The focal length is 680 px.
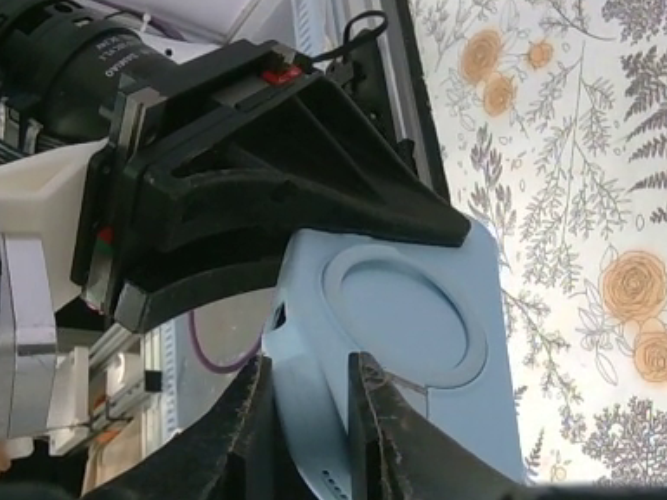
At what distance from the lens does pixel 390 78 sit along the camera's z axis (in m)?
0.578

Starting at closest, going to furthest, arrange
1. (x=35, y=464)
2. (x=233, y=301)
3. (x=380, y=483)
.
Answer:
(x=380, y=483)
(x=233, y=301)
(x=35, y=464)

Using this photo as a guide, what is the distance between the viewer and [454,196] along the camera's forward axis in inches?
19.79

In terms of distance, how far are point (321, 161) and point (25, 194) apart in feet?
0.330

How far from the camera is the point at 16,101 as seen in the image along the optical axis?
21.2 cm

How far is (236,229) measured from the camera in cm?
20.3

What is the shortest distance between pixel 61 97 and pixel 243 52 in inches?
2.38

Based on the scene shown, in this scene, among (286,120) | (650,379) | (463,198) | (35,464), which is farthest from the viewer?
(35,464)

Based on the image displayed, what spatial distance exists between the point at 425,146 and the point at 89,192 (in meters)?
0.390

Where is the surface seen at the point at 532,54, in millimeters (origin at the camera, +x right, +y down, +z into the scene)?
(134, -132, 465)

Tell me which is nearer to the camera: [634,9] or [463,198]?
[634,9]

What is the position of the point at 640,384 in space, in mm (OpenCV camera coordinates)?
(165, 73, 363)

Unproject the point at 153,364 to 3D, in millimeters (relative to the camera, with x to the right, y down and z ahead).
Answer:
(-249, 158, 926)

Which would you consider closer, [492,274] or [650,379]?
[492,274]

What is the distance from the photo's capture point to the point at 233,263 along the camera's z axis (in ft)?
0.712

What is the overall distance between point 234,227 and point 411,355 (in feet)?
0.213

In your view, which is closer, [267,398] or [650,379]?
[267,398]

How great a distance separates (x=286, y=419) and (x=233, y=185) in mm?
69

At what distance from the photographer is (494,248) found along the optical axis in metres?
0.253

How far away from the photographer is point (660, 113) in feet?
1.252

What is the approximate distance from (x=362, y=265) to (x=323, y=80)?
0.238 feet

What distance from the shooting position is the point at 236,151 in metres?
0.204

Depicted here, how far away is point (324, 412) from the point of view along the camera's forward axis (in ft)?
0.516
